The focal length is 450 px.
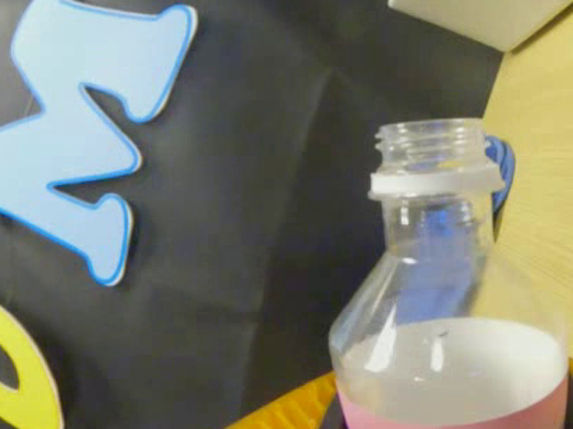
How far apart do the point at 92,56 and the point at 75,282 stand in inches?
12.32

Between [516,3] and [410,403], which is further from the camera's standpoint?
[516,3]

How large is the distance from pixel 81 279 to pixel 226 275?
0.206m

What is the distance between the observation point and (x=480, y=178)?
9.2cm

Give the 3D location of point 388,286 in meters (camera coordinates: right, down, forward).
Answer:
(0.023, 0.019, 0.101)

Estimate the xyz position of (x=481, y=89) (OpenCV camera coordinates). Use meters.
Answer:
(0.214, -0.161, 0.448)

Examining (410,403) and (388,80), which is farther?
(388,80)

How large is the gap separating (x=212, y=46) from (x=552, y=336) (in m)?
0.489

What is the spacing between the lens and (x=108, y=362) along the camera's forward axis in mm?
548

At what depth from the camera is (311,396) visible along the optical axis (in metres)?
0.124

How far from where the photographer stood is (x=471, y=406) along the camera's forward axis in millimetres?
81

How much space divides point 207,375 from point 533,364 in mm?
509

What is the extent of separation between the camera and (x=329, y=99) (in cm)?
46.9

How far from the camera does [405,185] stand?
95mm

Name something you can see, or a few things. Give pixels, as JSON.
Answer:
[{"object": "blue cloth", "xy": [499, 156]}]

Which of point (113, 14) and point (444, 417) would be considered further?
point (113, 14)

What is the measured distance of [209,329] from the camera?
518 millimetres

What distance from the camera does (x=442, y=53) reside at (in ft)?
1.470
